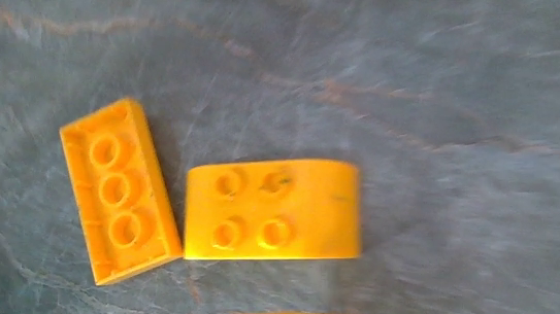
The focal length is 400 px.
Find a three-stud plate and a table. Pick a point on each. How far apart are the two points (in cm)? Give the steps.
Three-stud plate: at (120, 189), depth: about 15.5 cm
Table: at (487, 82), depth: about 13.9 cm
Offset in the image plane: about 14.0 cm
Depth offset = 15.5 - 13.9 = 1.6 cm
Straight-line distance = sqrt(offset in the image plane^2 + depth offset^2) = sqrt(14.0^2 + 1.6^2) = 14.1 cm
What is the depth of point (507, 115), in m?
0.136
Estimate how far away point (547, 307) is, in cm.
12.7
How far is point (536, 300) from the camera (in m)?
0.128
